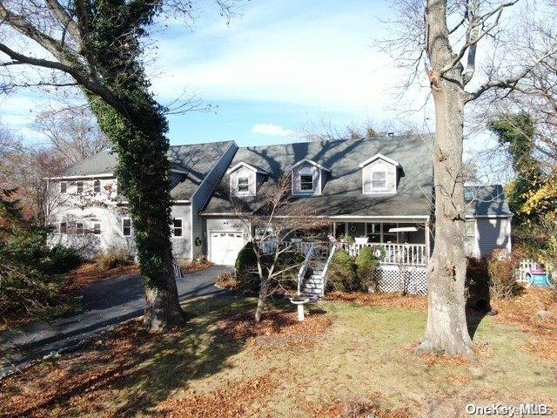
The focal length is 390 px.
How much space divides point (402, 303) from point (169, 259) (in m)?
8.03

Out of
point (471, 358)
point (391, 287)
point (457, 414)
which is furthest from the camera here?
point (391, 287)

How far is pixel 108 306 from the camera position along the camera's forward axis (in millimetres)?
14273

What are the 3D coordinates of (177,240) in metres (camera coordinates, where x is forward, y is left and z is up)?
(22.55, 5.86, -1.85)

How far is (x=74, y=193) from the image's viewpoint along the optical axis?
24.7 metres

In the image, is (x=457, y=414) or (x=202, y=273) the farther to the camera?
(x=202, y=273)

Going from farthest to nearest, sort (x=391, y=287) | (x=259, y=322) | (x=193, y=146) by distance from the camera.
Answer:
(x=193, y=146) → (x=391, y=287) → (x=259, y=322)

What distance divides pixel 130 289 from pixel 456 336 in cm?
1334

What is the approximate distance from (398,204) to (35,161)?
2367cm

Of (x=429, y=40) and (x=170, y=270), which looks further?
(x=170, y=270)

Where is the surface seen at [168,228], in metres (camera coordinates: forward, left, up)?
(12.05, 3.43, -0.61)

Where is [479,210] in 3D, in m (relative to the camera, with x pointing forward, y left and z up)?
(21.22, -11.05, -0.07)

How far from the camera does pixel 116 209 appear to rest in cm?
2425

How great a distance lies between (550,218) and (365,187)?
26.8ft

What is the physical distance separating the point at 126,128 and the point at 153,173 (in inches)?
58.6

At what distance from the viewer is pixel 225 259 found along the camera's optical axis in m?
22.3

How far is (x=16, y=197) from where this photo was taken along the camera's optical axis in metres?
26.8

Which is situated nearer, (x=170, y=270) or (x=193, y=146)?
(x=170, y=270)

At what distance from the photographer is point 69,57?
9656 mm

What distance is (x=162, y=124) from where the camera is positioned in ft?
39.2

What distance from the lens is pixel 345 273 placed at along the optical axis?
15.1 metres

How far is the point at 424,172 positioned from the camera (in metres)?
19.2

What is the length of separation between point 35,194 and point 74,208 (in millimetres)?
2379
